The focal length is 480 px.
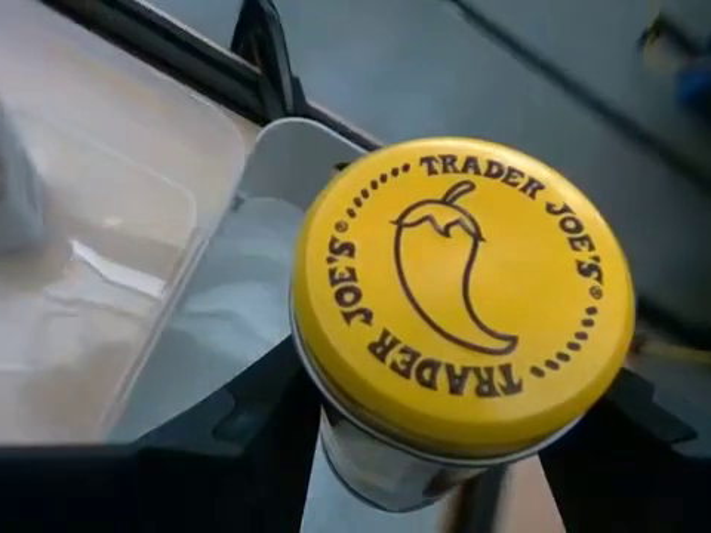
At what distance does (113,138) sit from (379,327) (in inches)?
10.36

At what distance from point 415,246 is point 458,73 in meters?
1.792

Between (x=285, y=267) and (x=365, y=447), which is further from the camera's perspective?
(x=285, y=267)

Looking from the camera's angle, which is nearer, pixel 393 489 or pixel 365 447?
pixel 365 447

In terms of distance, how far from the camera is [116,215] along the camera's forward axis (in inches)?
10.37

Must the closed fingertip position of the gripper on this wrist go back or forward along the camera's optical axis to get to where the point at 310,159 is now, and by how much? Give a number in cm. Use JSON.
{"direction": "forward", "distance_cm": 12.3}

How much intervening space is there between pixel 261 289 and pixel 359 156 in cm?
9.8

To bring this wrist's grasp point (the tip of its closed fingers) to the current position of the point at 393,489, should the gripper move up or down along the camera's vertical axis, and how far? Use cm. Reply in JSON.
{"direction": "down", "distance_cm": 2.7}

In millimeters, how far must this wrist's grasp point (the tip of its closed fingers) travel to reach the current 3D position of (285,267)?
190

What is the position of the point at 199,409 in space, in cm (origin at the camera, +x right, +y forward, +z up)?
(-2.2, 6.8, -2.0)

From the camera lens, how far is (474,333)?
0.061m

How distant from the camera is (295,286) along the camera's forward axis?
0.217ft

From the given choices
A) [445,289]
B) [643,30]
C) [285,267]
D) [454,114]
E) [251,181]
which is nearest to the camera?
[445,289]

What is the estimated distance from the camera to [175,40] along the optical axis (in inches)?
11.22

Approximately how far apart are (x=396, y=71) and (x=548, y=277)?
5.372 feet

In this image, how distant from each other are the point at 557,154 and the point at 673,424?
1.946m

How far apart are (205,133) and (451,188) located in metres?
0.253

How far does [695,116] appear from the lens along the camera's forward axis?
7.465 ft

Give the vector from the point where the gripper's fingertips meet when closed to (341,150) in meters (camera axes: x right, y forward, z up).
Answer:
(-0.022, 0.124, 0.074)

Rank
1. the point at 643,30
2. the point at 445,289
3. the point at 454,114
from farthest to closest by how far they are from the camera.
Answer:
the point at 643,30 → the point at 454,114 → the point at 445,289

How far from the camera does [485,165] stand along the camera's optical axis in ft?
0.241

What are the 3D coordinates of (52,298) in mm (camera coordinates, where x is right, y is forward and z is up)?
(-152, 244, -16)

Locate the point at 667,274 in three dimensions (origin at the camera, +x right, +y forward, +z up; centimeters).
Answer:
(129.0, 190.8, -3.4)

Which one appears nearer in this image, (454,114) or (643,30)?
(454,114)

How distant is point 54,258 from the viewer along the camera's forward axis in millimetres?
248

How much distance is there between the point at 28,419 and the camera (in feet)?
0.757

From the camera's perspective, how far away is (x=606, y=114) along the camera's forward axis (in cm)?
198.9
